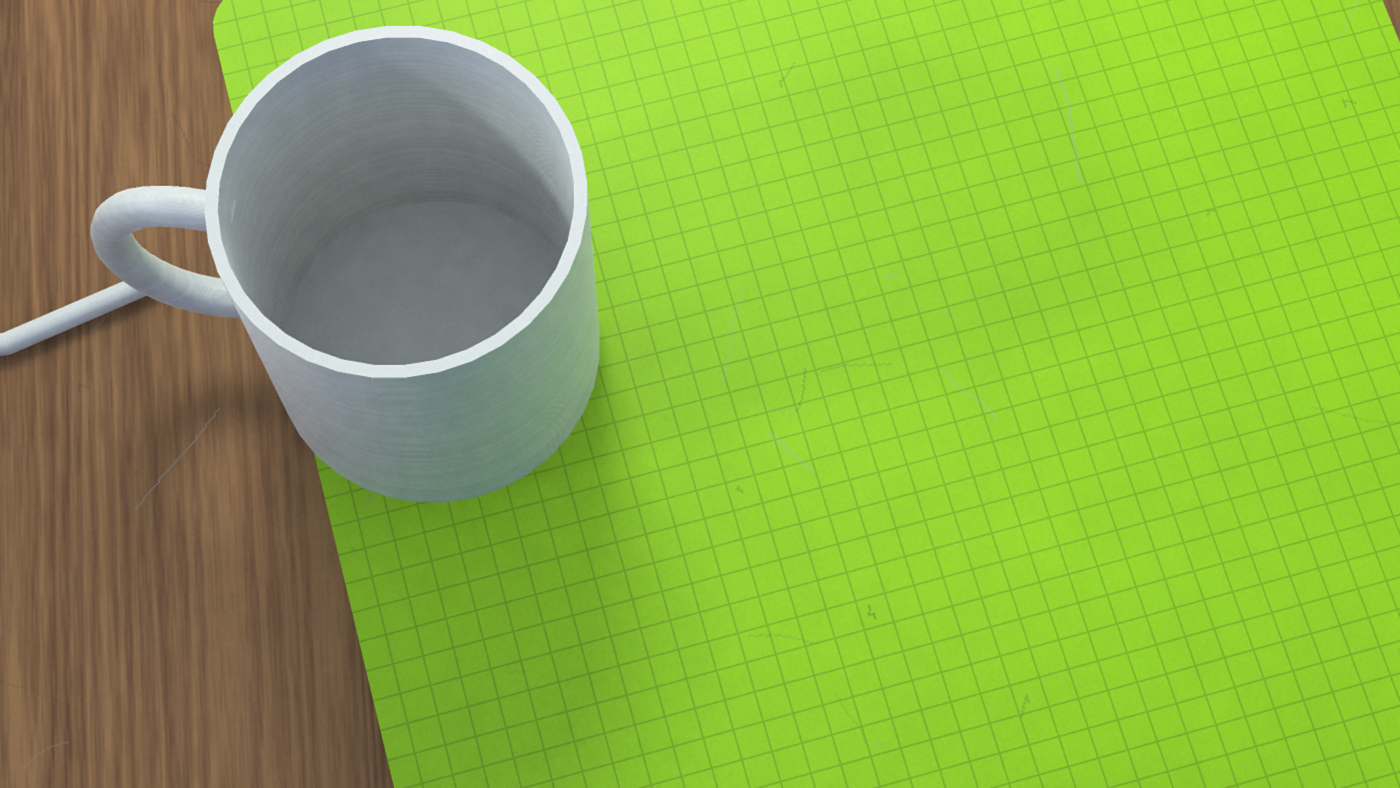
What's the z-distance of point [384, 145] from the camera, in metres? Point [384, 145] sits 0.619 m from the camera.
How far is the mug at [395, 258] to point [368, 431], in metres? In the real scene, the mug at [395, 258] and point [368, 431] are separated by 0.087 m, point to point.
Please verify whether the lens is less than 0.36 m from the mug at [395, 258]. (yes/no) no
